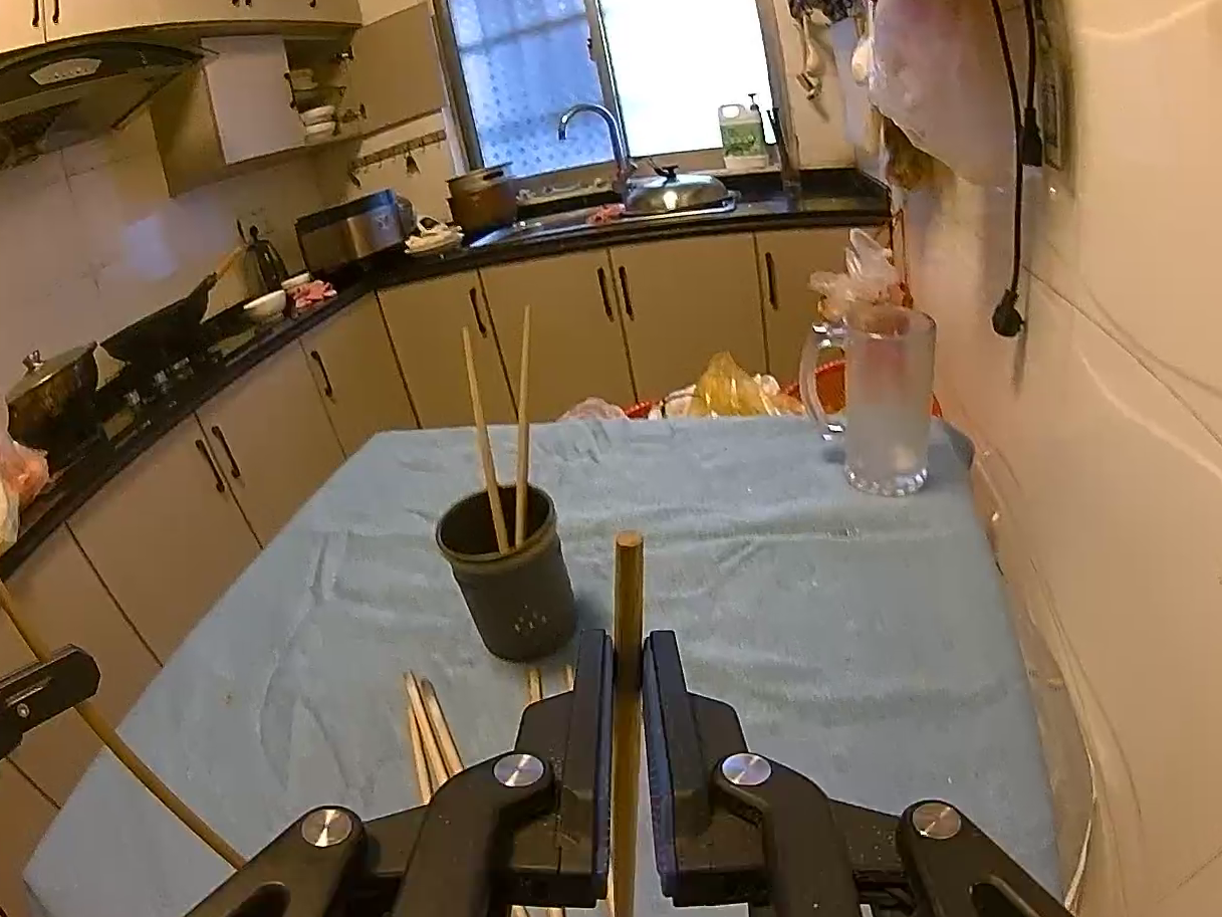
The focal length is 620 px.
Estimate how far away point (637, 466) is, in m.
0.613
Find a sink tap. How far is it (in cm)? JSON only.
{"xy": [619, 149], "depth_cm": 183.6}
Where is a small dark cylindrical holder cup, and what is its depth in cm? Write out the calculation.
Position in the image: (518, 593)
Edges: (458, 586), (563, 563)
Apparent size = sqrt((563 - 458)^2 + (586 - 563)^2) = 107 px
Physical size: about 7.1 cm
Depth = focal length * physical size / apparent size = 620 * 7.1 / 107 = 41.1 cm
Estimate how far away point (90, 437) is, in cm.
96.7
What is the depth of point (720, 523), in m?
0.515
